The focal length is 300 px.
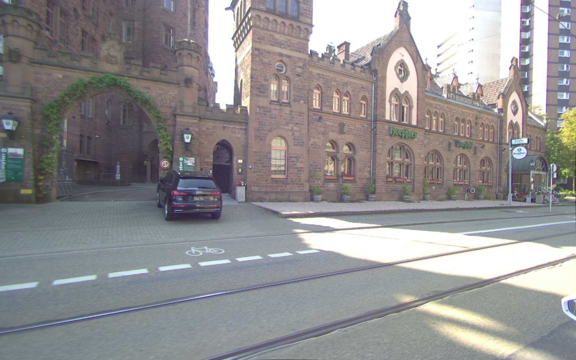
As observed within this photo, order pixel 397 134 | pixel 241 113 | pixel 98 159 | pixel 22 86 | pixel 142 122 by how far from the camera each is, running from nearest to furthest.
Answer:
pixel 22 86, pixel 241 113, pixel 397 134, pixel 98 159, pixel 142 122

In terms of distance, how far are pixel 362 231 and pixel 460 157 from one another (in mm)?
21388

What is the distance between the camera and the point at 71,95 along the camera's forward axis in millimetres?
12501

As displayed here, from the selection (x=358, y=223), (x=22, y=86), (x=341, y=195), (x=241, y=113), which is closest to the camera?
(x=358, y=223)

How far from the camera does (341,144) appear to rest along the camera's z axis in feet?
61.8

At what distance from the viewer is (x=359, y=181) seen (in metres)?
19.7

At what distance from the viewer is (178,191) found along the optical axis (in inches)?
376

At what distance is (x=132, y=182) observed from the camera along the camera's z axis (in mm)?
25358

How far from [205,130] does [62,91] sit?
595 centimetres

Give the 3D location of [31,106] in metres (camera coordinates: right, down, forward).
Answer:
(-10.58, -2.96, 12.07)

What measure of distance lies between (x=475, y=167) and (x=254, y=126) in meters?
22.2

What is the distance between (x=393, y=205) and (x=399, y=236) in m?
8.39

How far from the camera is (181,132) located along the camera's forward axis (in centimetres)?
1379

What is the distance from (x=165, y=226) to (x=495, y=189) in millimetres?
30947

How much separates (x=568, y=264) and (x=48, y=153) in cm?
1691

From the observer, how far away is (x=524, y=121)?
104ft

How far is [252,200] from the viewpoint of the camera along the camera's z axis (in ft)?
50.3

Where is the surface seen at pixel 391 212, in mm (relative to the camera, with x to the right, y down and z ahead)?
(5056, 1462, 14805)

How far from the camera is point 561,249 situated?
281 inches

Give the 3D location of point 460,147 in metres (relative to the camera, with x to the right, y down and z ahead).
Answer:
(14.91, -2.91, 25.81)

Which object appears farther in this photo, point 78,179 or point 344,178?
point 78,179

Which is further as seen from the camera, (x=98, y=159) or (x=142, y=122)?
(x=142, y=122)

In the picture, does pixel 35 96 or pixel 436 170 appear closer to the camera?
pixel 35 96
